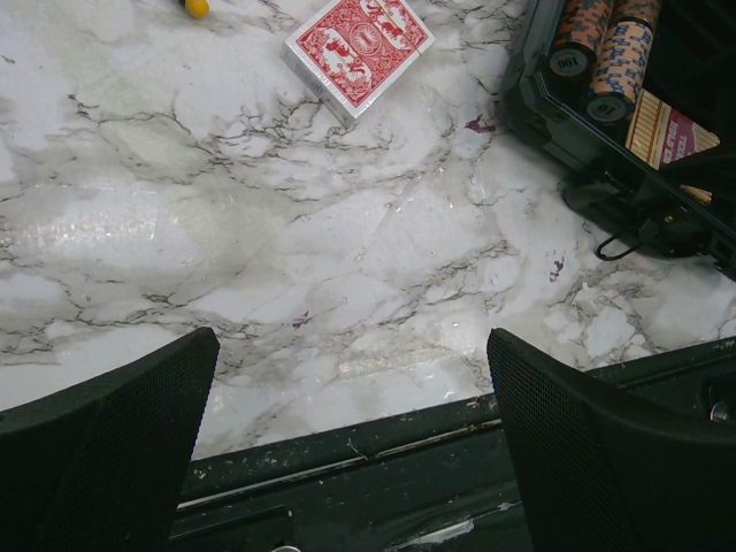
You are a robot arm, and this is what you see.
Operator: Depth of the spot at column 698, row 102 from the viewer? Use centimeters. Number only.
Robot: 40.6
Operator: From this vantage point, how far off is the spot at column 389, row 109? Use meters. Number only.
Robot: 0.323
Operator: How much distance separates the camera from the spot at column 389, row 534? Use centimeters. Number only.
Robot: 31.9
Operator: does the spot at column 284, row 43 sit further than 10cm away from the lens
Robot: Yep
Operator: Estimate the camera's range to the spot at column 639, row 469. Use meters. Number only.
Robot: 0.068
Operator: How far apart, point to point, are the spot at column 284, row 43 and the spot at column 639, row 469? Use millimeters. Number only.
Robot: 293
